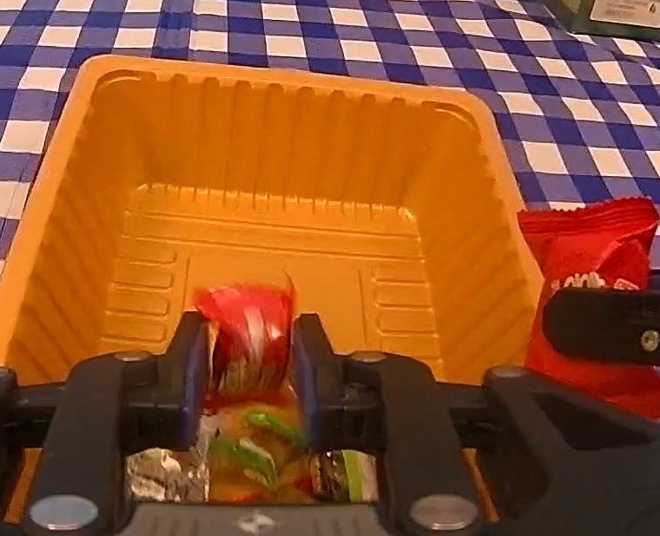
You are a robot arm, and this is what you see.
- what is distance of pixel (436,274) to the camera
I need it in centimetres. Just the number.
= 33.0
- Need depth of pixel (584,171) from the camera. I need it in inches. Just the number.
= 16.4
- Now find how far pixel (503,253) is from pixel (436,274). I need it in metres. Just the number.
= 0.056
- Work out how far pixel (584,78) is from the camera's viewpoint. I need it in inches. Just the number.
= 19.3
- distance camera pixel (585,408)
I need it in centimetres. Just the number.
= 8.8
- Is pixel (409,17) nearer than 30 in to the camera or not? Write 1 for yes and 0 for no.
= 1
